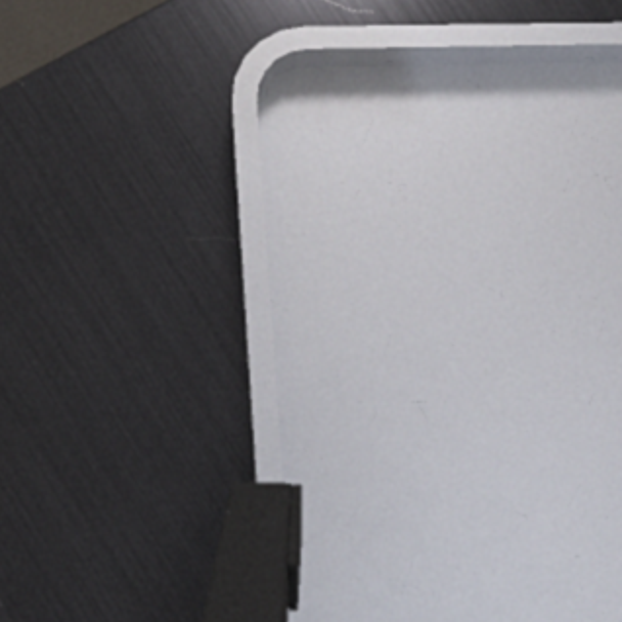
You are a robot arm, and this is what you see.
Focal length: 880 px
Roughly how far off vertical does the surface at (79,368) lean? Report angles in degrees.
approximately 90 degrees
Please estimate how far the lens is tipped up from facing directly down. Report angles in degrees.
approximately 11 degrees
